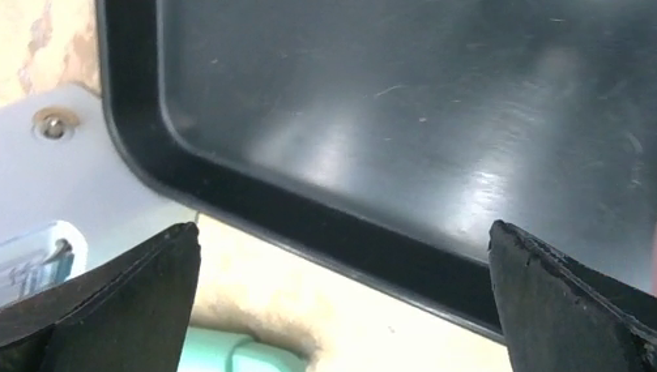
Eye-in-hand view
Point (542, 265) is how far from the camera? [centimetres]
10.9 cm.
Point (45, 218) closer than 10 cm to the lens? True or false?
False.
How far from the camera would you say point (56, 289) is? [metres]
0.100 m.
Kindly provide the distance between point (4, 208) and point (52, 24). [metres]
0.117 m.
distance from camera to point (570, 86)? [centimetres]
18.5 cm.
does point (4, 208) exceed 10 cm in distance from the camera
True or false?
True.
